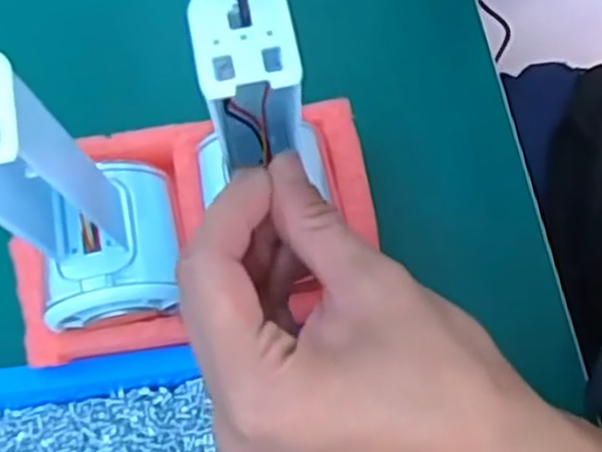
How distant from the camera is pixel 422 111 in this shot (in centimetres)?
43.3

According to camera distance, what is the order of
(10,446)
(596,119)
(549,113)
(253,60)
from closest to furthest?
(253,60) < (10,446) < (596,119) < (549,113)

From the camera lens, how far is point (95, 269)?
265mm

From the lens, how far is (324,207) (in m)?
0.220

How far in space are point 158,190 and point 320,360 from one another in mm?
128

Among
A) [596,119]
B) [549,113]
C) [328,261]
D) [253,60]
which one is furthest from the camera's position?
[549,113]

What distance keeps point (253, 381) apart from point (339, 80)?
0.285m

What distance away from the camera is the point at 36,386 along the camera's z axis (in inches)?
11.74

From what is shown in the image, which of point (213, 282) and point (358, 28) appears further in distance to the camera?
point (358, 28)

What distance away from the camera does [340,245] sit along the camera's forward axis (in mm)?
212

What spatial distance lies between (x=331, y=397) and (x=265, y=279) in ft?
0.203

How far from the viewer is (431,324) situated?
0.653ft

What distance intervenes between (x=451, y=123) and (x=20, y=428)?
28.3 centimetres

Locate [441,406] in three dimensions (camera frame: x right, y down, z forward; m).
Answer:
(0.037, 0.047, 0.191)

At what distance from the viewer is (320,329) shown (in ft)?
0.645

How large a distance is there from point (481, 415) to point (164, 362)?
146mm

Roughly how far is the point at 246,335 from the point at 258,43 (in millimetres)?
75

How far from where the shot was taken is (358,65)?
17.25 inches

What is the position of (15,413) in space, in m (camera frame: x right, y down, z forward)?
(-0.121, 0.079, 0.309)

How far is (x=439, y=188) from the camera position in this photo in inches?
16.28

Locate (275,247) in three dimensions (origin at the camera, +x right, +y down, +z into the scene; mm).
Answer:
(-8, 7, 236)

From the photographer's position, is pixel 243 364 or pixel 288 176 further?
pixel 288 176

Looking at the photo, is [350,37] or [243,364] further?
[350,37]
